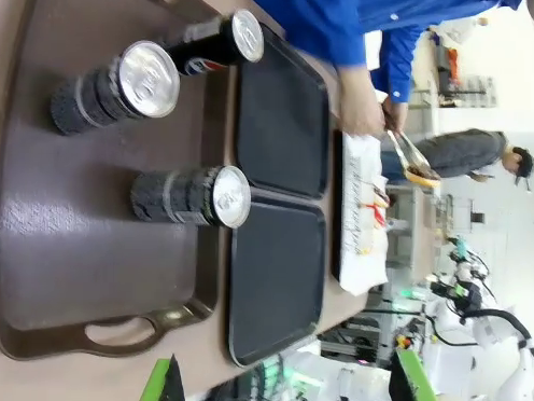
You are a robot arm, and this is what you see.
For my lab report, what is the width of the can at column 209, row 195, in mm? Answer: around 46 mm
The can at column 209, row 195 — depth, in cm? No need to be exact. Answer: around 31 cm
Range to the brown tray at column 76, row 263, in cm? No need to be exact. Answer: around 33 cm
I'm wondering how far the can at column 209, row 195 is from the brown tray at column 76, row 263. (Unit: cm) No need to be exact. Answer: around 14 cm
